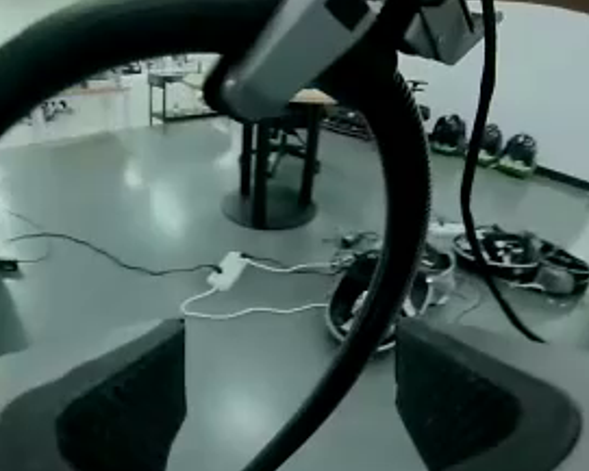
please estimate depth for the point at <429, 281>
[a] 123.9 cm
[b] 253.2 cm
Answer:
[a]
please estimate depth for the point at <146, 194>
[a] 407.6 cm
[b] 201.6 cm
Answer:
[b]
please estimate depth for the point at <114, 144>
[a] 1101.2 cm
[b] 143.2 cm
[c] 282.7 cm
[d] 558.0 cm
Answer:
[c]
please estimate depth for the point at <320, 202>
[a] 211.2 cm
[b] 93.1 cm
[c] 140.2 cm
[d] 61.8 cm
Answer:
[a]
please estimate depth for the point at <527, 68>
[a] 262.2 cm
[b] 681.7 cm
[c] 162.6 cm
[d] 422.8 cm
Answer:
[a]
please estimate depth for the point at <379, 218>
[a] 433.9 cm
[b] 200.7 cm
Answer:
[b]
